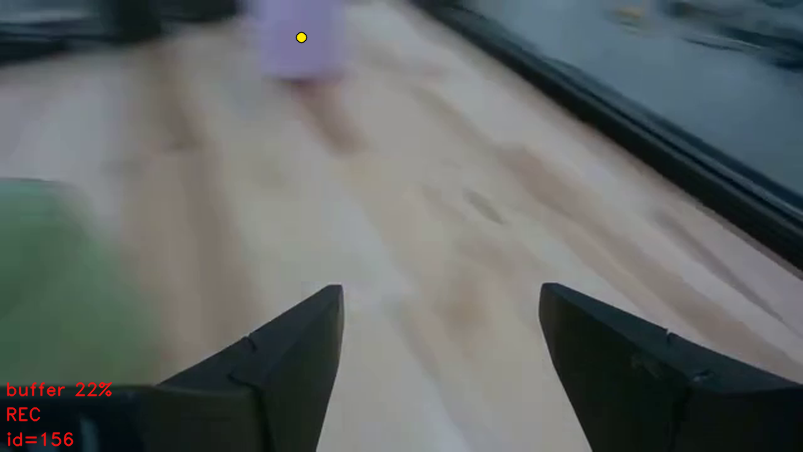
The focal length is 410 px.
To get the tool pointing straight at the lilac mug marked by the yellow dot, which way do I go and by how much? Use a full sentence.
To point right at the lilac mug marked by the yellow dot, I need to shift 11.2 centimetres to the left and 9.1 centimetres up.

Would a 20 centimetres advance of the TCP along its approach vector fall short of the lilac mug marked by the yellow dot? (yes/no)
yes

